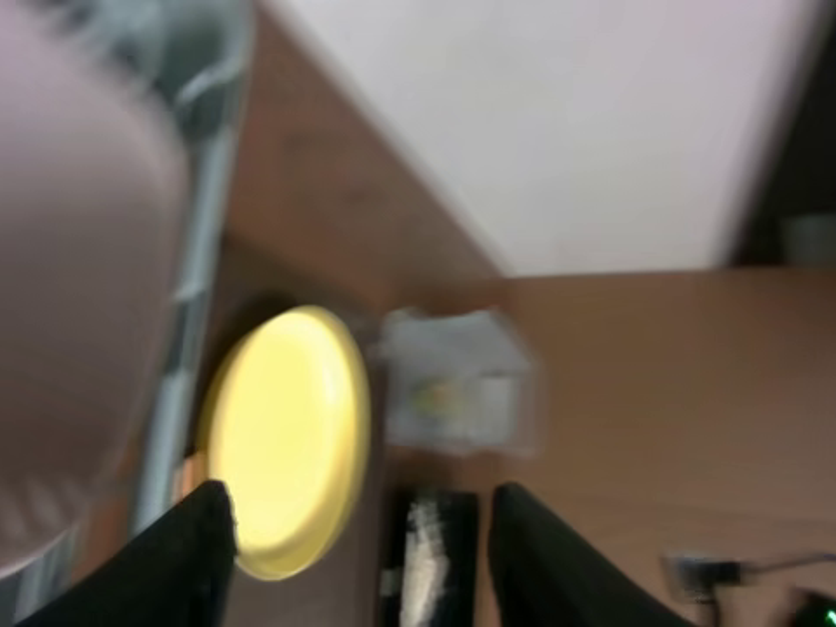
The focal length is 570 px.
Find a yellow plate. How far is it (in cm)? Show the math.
Position in the image: (286, 417)
Endpoints: (276, 318), (301, 569)
Size in pixels = sqrt((301 - 276)^2 + (569 - 318)^2) = 252 px
Actual size: about 19.2 cm
Distance from the camera = focal length * actual size / size in pixels = 570 * 19.2 / 252 = 43.4 cm
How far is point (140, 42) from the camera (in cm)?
24.7
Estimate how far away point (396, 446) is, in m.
0.62
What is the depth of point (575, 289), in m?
1.10
